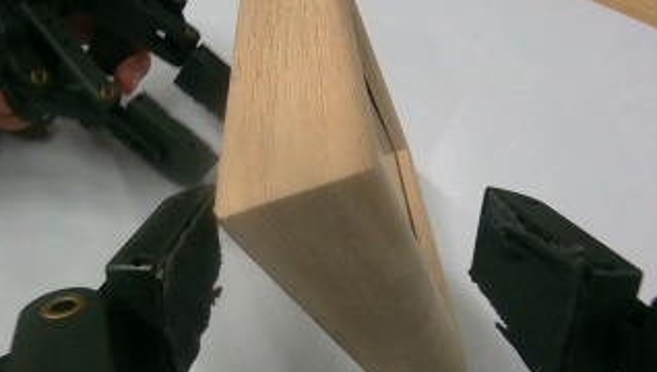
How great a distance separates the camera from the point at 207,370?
167 mm

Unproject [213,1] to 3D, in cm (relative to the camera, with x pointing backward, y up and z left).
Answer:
(-36.7, 15.2, 9.4)

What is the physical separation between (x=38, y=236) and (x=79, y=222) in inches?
0.76

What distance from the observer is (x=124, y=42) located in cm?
21.1

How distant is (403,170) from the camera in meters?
0.204

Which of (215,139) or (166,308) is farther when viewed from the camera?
(215,139)

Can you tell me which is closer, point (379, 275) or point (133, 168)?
point (379, 275)

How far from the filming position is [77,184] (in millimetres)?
229

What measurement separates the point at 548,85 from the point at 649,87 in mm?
63

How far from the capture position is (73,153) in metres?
0.244

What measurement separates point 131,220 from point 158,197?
18 millimetres

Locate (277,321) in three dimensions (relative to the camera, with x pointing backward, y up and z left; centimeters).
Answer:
(-18.2, -5.6, 2.1)

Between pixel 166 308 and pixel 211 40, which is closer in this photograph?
pixel 166 308

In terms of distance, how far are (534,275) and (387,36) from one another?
282 millimetres

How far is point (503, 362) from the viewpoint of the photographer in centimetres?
17.4

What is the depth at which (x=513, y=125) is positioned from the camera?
26.9 cm

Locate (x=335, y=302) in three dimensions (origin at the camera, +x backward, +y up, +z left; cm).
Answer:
(-10.7, -2.8, -0.2)

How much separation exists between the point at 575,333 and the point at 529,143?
0.205 metres

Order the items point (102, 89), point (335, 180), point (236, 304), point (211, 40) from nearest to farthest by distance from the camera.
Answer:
point (335, 180), point (102, 89), point (236, 304), point (211, 40)

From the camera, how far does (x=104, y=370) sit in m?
0.051

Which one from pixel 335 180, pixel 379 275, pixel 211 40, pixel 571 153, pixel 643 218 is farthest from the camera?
pixel 211 40

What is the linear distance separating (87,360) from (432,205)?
19.2 cm

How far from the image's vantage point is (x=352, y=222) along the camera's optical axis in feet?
0.227
